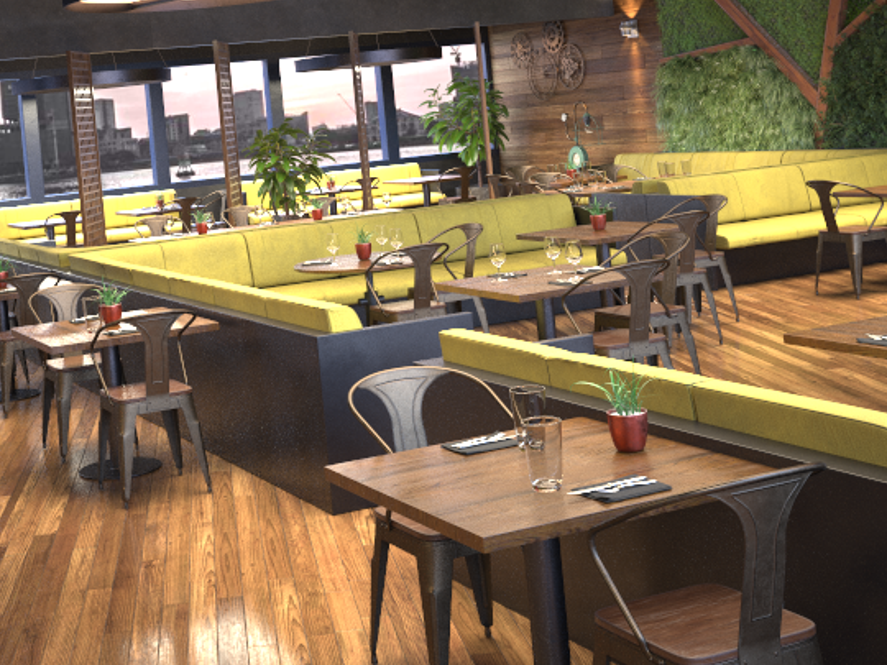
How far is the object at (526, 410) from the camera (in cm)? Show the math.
Edge pixels: (513, 387), (524, 448)
Real span ≈ 17.9 cm
Span in the image = √((524 − 513)² + (448 − 387)²) = 62 px
Focal length ≈ 1460 px
Distance = focal length × real span ÷ span in the image = 1460 × 17.9 ÷ 62 = 421.5 cm
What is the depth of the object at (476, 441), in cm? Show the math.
Edge pixels: (443, 448), (519, 436)
Real span ≈ 22.7 cm
Span in the image = √((519 − 443)² + (448 − 436)²) = 77 px
Distance = focal length × real span ÷ span in the image = 1460 × 22.7 ÷ 77 = 430.4 cm
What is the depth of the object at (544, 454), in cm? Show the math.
Edge pixels: (541, 416), (541, 492)
Real span ≈ 19.8 cm
Span in the image = 492 − 416 = 76 px
Distance = focal length × real span ÷ span in the image = 1460 × 19.8 ÷ 76 = 380.4 cm
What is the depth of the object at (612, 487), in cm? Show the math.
Edge pixels: (568, 492), (670, 486)
Real span ≈ 26.0 cm
Span in the image = √((670 − 568)² + (492 − 486)²) = 102 px
Distance = focal length × real span ÷ span in the image = 1460 × 26.0 ÷ 102 = 372.2 cm
